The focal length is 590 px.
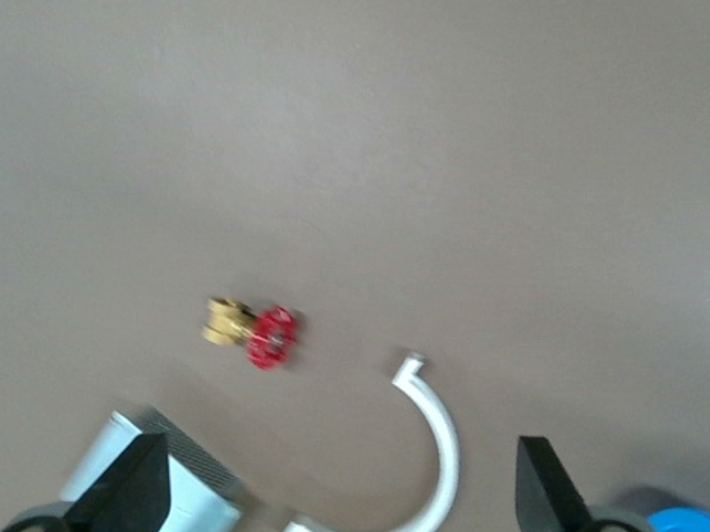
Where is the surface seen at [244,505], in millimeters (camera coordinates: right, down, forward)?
(-97, 211, 532)

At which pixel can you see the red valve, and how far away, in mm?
[259, 331], 469 mm

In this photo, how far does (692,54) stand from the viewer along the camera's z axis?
1.404 ft

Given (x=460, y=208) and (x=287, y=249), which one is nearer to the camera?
(x=460, y=208)

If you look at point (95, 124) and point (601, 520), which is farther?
point (95, 124)

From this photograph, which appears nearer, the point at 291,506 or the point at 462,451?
the point at 462,451

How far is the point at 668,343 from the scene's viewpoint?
44.7 cm

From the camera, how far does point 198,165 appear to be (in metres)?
0.52

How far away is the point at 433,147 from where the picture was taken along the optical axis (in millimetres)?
475

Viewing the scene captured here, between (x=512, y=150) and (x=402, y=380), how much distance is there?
20.2 centimetres

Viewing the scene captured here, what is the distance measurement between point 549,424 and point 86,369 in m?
0.41

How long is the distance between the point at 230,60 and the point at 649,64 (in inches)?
13.41

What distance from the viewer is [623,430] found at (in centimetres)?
45.9

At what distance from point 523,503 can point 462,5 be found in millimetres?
417

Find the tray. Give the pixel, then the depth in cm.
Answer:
(683,531), 45.1 cm

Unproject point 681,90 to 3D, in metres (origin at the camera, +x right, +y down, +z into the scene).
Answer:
(0.248, -0.133, 0.431)

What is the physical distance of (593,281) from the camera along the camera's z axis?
456 millimetres

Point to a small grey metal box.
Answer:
[179,520]

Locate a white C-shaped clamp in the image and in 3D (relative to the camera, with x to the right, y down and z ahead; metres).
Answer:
(442, 496), at (0.070, 0.181, 0.469)

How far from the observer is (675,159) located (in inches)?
17.16

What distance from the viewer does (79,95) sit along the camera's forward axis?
0.54 meters
